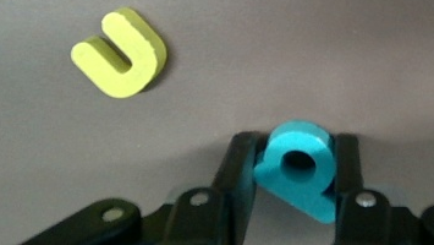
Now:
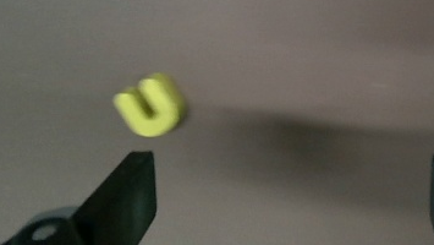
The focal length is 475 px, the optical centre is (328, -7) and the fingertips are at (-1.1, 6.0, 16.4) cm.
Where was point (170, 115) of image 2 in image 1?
[149, 57]
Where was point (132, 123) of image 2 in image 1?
[100, 81]
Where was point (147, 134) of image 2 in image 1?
[121, 94]
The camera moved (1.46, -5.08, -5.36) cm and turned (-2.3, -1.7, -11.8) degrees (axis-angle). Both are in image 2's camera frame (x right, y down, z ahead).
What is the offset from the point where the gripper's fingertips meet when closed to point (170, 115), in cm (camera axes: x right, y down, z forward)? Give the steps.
Match in image 1: (149, 57)
Lens distortion: small
Corrected for the turn = (149, 57) rotated by (2.3, 1.7, 11.8) degrees = (158, 1)
Shift in y = 1 - 115 = -114 px
Pixels from centre = 1 - (-7) = 8 px
Depth = (focal length · move down - pixels from centre · move ahead) / shift = (475 · (-5.08) - 8 · (-5.36)) / (-114) = (-2413 - (-42.88)) / (-114) = -2370.12 / (-114) = 20.8 cm
Right of the camera = (x - centre x) · depth / focal length = (170 - 328) · 20.8 / 475 = -6.9 cm
Down from the camera = (y - centre y) · depth / focal length = (115 - (-7)) · 20.8 / 475 = 5.3 cm
From the fingertips = (right, down, depth) - fingertips = (-6.9, 5.3, 20.8) - (-1.1, 6.0, 16.4) = (-5.8, -0.7, 4.4) cm
Between the fingers? no
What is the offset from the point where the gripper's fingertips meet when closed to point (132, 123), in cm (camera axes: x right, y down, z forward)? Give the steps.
Match in image 1: (100, 81)
Lens distortion: small
Corrected for the turn = (100, 81) rotated by (2.3, 1.7, 11.8) degrees = (107, 14)
Shift in y = 14 - 123 = -109 px
Pixels from centre = 14 - (-7) = 21 px
Depth = (focal length · move down - pixels from centre · move ahead) / shift = (475 · (-5.08) - 21 · (-5.36)) / (-109) = (-2413 - (-112.56)) / (-109) = -2300.44 / (-109) = 21.1 cm
Right of the camera = (x - centre x) · depth / focal length = (132 - 328) · 21.1 / 475 = -8.7 cm
Down from the camera = (y - centre y) · depth / focal length = (123 - (-7)) · 21.1 / 475 = 5.8 cm
From the fingertips = (right, down, depth) - fingertips = (-8.7, 5.8, 21.1) - (-1.1, 6.0, 16.4) = (-7.6, -0.2, 4.7) cm
Between the fingers? no
